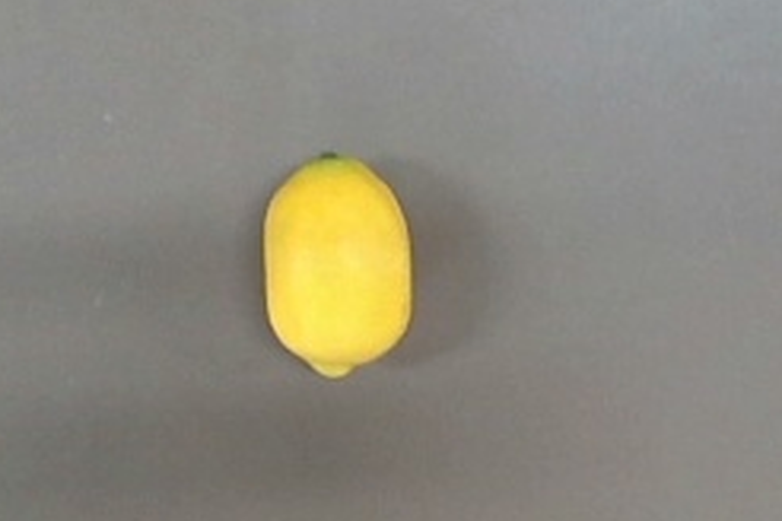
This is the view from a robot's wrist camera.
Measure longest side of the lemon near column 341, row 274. 89 millimeters
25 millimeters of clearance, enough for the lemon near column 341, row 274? nope
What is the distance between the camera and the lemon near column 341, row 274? 484 millimeters
